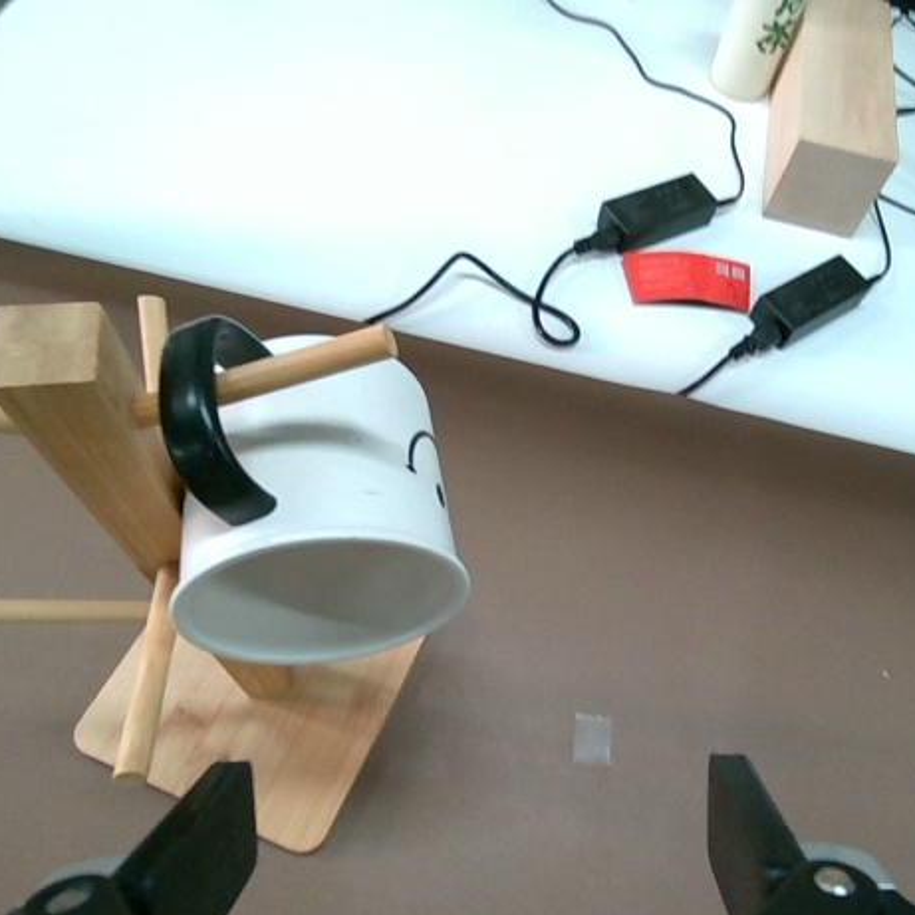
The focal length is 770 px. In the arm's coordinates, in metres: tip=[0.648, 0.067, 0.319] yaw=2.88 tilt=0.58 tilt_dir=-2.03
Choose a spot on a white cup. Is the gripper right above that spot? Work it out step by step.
White cup: at (350, 574)
Spot straight below the gripper: (450, 845)
Gap right in the picture ≈ -0.047 m
Gap up in the picture ≈ 0.087 m
Picture right, in the arm's axes = (cos(yaw), sin(yaw)) = (cos(2.88), sin(2.88)) = (-0.966, 0.259)
Picture up, in the arm's axes = (-sin(yaw), cos(yaw)) = (-0.259, -0.966)
Move = gap right * picture right + gap up * picture up = -0.047 * (-0.966, 0.259) + 0.087 * (-0.259, -0.966) = (0.023, -0.096) m
New position = tip + move = (0.648, 0.067) + (0.023, -0.096) = (0.671, -0.029) m
Distance to move = sqrt(0.023^2 + (-0.096)^2) = 0.099 m
Lined up (within 0.02 m)? 0.099 >= 0.02, so no
